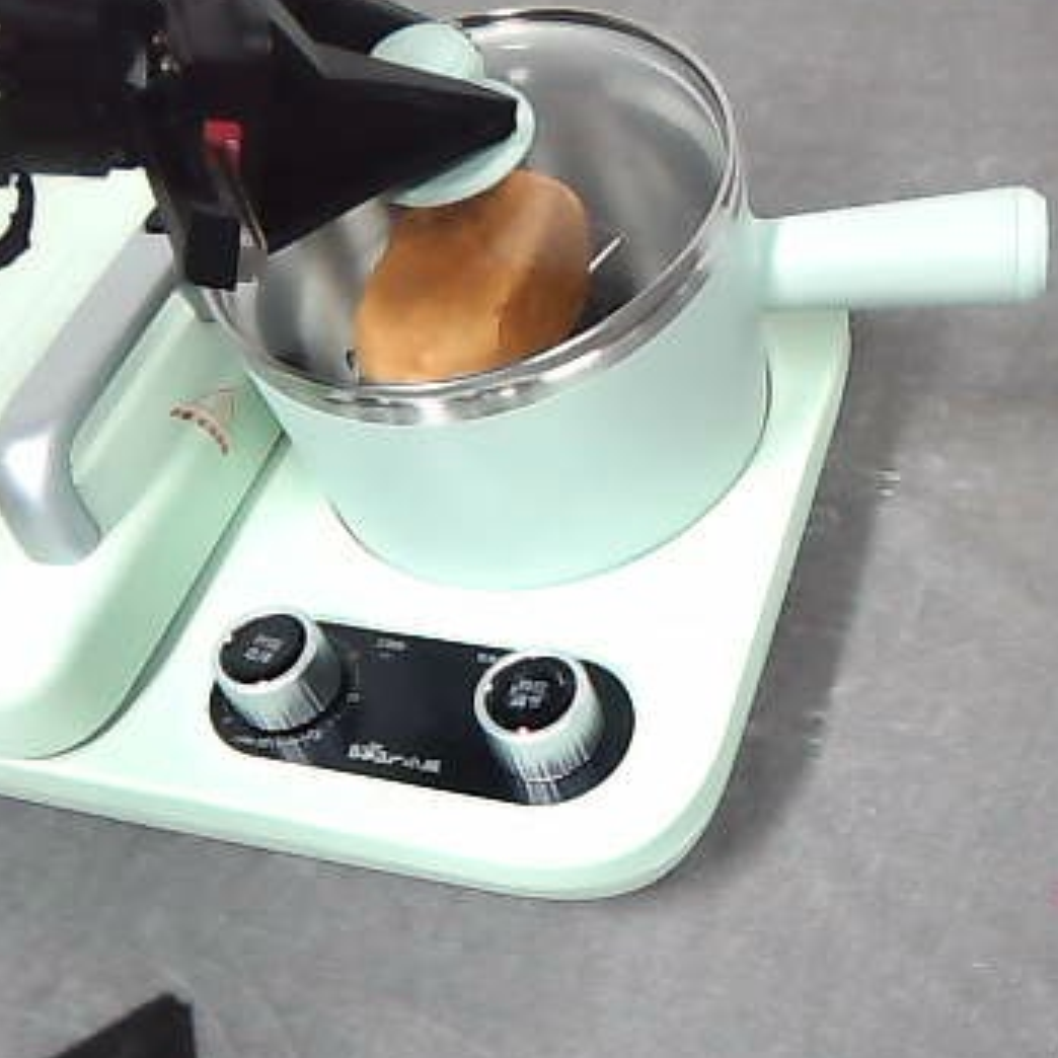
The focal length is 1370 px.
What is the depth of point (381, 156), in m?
0.36
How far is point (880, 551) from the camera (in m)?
0.48
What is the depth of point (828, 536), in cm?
49.2
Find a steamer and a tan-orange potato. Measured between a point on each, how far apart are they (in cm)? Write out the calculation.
Steamer: at (548, 436), depth ~ 37.6 cm
Tan-orange potato: at (478, 275), depth ~ 39.7 cm
Gap in the image plane ~ 5.5 cm
Depth gap = 39.7 - 37.6 = 2.1 cm
Distance = sqrt(gap in the image plane**2 + depth gap**2) = sqrt(5.5**2 + 2.1**2) = 5.9 cm
